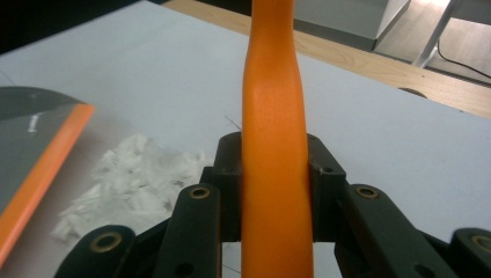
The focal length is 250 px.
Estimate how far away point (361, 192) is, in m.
0.07
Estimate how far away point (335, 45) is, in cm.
42.2
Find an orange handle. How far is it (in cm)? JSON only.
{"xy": [277, 220], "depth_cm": 7.7}
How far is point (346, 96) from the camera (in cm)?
30.6
